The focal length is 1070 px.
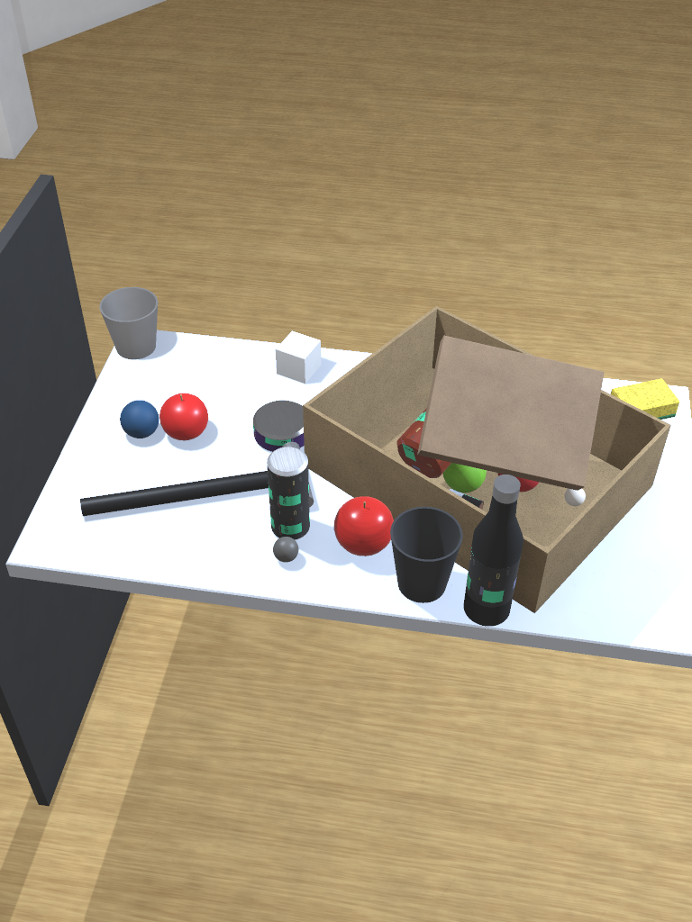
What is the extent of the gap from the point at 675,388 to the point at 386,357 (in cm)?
47.2

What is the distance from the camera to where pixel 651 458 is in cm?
145.1

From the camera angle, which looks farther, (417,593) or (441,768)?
(441,768)

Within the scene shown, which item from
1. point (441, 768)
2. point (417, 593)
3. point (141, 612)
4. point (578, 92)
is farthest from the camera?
point (578, 92)

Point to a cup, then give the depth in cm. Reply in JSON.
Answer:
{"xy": [134, 332], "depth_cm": 167.0}

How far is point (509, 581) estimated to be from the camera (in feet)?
4.254

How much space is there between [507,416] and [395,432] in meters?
0.248

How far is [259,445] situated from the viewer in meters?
1.575

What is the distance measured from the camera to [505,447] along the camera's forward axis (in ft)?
4.545

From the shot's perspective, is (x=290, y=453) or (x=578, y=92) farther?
(x=578, y=92)

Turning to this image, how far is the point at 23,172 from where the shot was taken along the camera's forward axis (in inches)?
135.52

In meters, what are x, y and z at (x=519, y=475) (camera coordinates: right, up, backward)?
(0.227, -0.019, -1.400)

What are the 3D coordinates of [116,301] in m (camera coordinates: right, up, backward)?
(-0.368, 0.257, -1.713)

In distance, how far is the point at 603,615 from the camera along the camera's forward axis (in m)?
1.367

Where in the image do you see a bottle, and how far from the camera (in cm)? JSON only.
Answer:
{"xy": [495, 556], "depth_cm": 125.8}

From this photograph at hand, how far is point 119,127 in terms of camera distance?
3654mm

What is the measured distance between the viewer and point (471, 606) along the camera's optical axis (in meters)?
1.343

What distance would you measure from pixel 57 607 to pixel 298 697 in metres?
0.513

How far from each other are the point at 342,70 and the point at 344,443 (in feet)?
9.488
